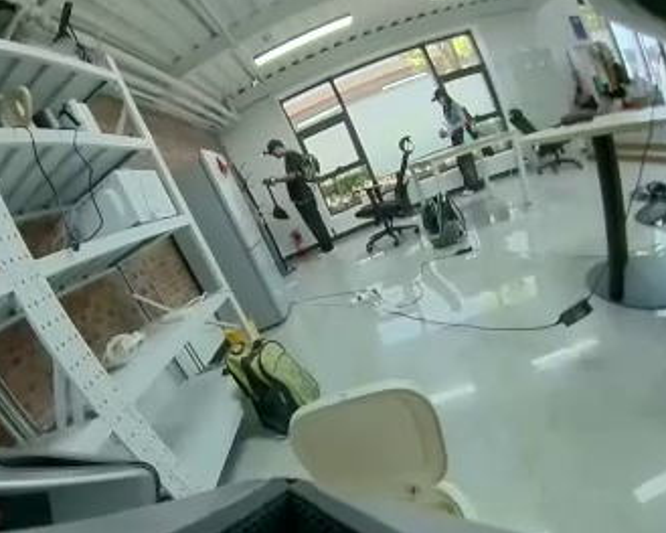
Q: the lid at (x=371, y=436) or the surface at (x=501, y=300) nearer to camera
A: the lid at (x=371, y=436)
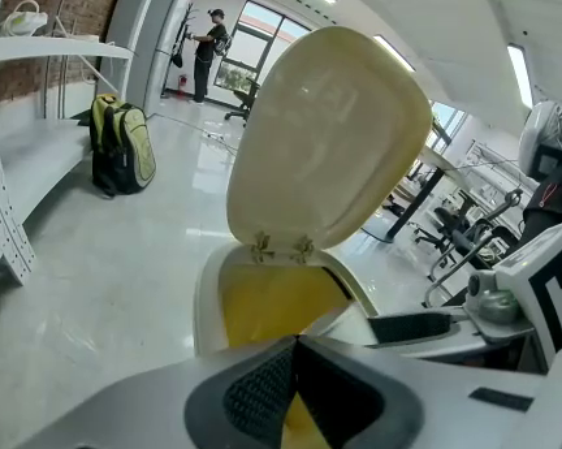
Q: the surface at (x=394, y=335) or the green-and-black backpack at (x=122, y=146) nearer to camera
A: the surface at (x=394, y=335)
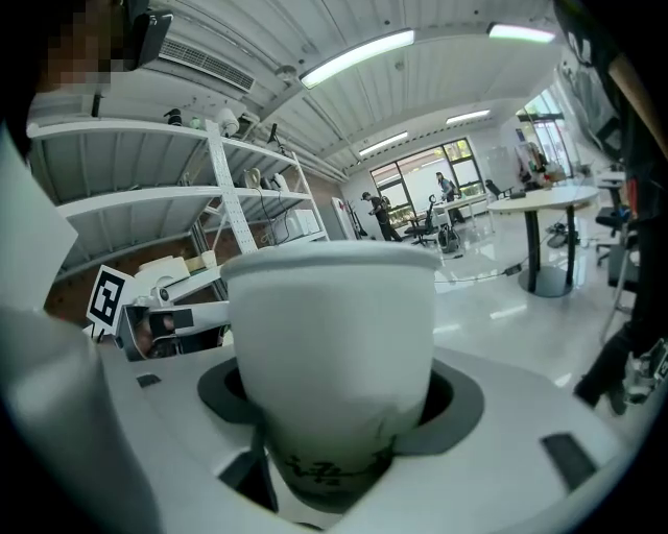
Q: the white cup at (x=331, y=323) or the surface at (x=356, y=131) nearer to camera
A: the white cup at (x=331, y=323)
